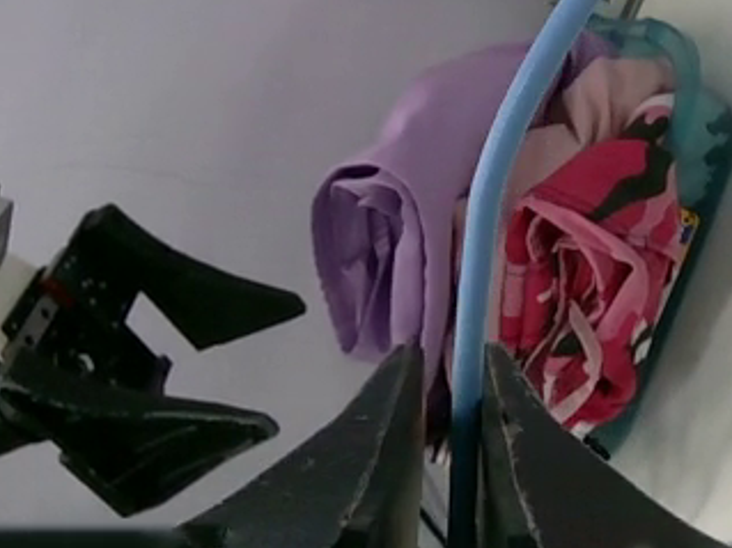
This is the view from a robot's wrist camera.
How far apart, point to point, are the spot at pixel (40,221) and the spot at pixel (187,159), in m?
0.131 m.
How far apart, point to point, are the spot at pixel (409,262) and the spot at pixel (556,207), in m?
0.089 m.
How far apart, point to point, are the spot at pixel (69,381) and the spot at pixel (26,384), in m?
0.019 m.
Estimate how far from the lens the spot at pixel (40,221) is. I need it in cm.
79.0 cm.
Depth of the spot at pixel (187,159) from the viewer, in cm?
79.6 cm.
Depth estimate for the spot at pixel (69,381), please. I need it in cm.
42.2 cm.
